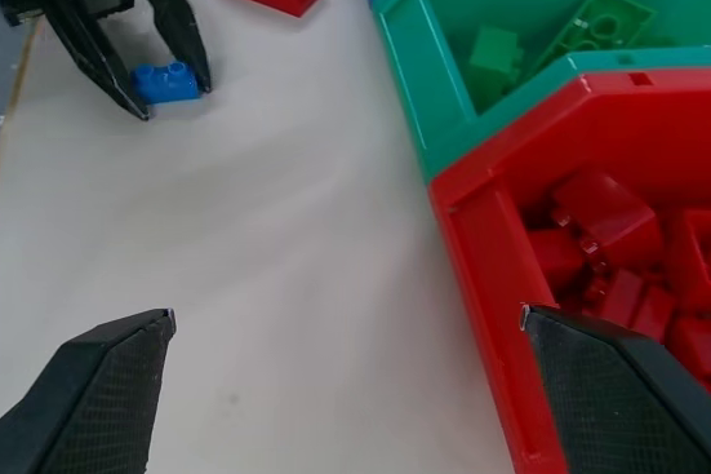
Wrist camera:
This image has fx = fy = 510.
<question>If the small blue two-stud plastic brick seen at (169, 83) must leave the photo by the nearest side, which way does it travel, right or left?</question>
<answer>left</answer>
<question>Is the red block seen at (616, 224) closer to the image's left edge than to its right edge?</question>
<answer>no</answer>
<question>If the column index for the small blue two-stud plastic brick seen at (169, 83) were accidentally copied from the green block seen at (493, 69), would it be too large or too small, with columns numbered left to right?</question>
<answer>too large</answer>
<question>Which fits the blank to make this false, closer to or farther from: 'the small blue two-stud plastic brick seen at (169, 83) is ___ the camera than the red block seen at (616, 224)'?</question>
<answer>closer to</answer>
<question>Would tapping the green block seen at (493, 69) from the left move it closer to the middle of the image?</question>
<answer>no</answer>
